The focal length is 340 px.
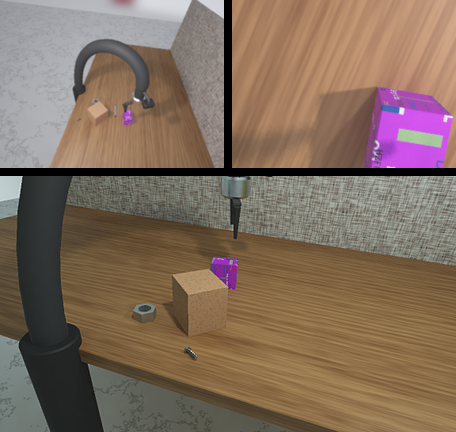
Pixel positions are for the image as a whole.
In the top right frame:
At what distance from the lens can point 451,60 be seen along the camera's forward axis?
0.242 metres

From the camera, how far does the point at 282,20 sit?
0.246 metres

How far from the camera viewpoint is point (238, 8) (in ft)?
0.809

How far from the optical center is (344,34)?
0.802 ft

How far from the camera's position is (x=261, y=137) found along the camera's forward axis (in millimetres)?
260

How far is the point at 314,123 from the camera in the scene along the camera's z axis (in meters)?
0.256

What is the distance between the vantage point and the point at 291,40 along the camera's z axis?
0.248 m
